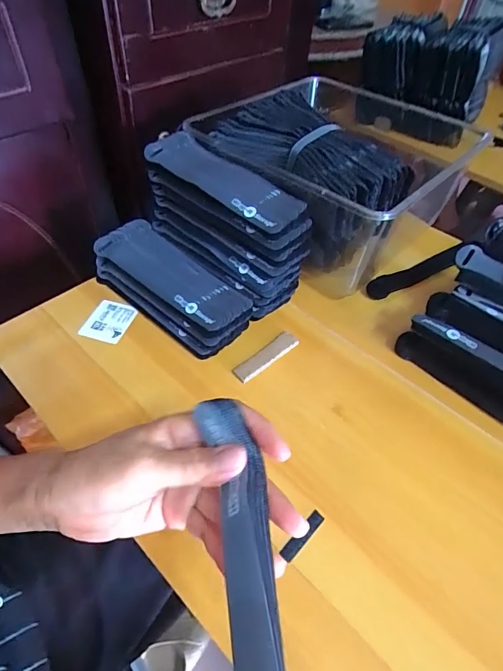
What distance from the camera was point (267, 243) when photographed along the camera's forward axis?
422 millimetres

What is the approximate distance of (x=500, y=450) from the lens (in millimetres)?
394

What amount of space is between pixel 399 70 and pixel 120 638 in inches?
41.35

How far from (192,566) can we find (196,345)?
212 millimetres

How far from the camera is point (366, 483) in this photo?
1.204 ft

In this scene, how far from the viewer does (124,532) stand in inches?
9.43

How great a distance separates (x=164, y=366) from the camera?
42.2 cm

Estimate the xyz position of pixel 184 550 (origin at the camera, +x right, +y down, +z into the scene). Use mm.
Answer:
(-53, 169, 312)

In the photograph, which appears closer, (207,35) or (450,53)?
(207,35)

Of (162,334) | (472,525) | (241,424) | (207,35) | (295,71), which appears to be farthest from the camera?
(295,71)

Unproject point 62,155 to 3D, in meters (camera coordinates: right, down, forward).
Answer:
(-0.258, -0.245, 0.541)

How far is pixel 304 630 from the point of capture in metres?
0.282

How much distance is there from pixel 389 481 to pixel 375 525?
4.4 centimetres

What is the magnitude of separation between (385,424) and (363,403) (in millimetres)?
30

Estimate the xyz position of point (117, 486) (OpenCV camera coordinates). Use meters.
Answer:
(-0.073, 0.083, 0.217)

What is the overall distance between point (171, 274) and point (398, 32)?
77.5cm

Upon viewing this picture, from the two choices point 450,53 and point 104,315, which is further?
point 450,53

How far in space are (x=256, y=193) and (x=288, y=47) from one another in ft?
1.405

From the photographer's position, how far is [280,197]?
45.1 cm

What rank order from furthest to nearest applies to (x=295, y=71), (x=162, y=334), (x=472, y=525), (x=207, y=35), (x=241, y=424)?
(x=295, y=71) > (x=207, y=35) > (x=162, y=334) > (x=472, y=525) > (x=241, y=424)

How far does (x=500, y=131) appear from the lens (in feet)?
3.085

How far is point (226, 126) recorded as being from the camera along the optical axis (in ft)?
1.626

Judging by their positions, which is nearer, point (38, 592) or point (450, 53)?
point (38, 592)
